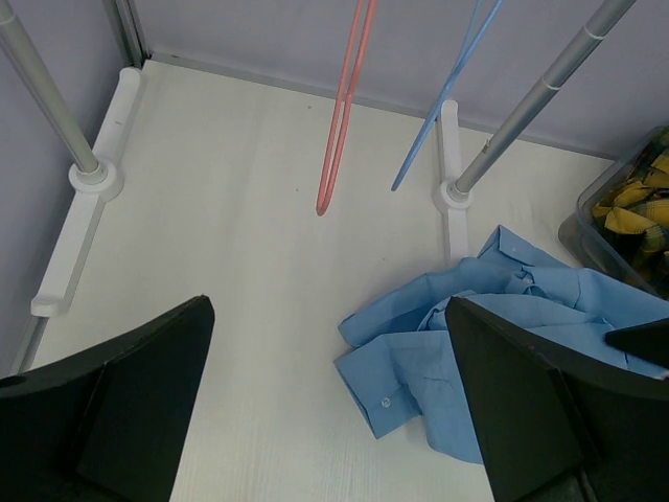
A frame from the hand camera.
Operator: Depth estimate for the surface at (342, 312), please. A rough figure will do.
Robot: 54 centimetres
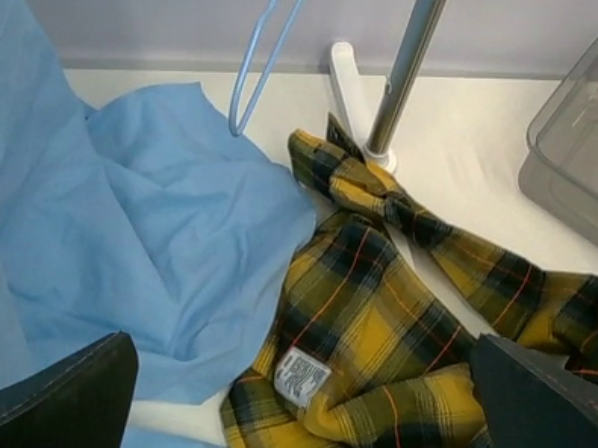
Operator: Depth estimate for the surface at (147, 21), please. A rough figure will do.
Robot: 71 centimetres
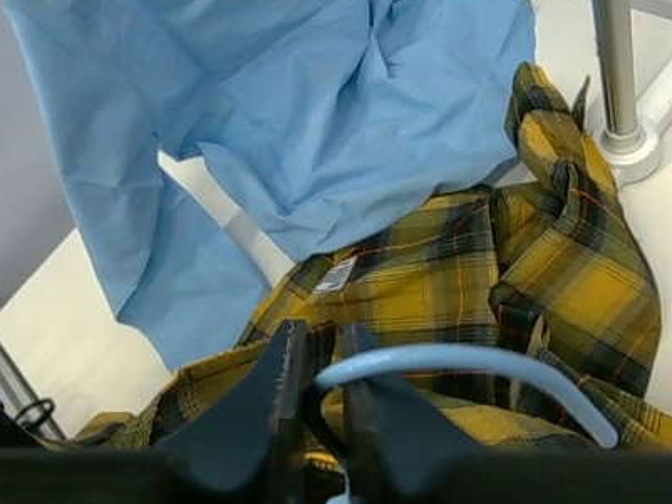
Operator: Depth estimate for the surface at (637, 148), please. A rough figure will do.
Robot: 56 centimetres
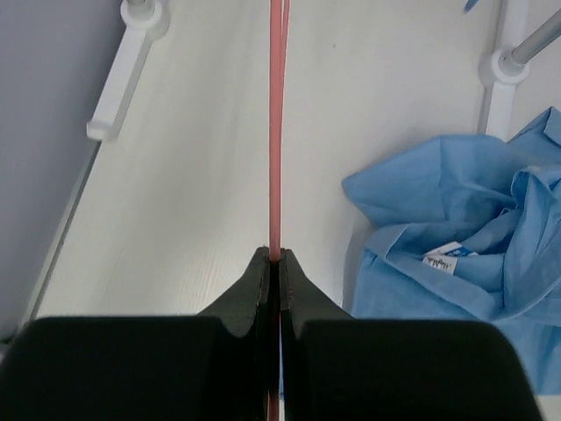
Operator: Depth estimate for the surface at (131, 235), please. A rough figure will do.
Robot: 44 centimetres
